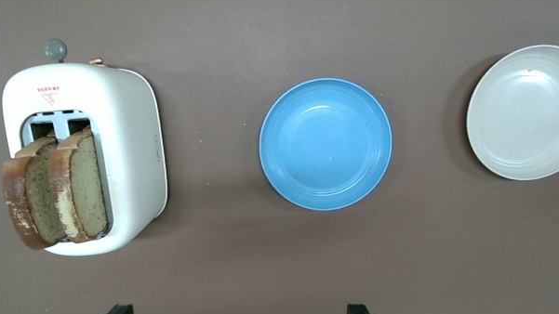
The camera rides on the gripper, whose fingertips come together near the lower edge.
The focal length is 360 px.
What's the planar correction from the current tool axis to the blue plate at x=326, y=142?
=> 105 mm right and 79 mm up.
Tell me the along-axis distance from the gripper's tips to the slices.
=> Roughly 176 mm.
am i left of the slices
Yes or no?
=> No.
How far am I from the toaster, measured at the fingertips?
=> Roughly 337 mm.
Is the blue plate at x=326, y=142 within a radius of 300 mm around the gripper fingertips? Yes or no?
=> No.
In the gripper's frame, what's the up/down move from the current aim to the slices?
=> 35 mm up.
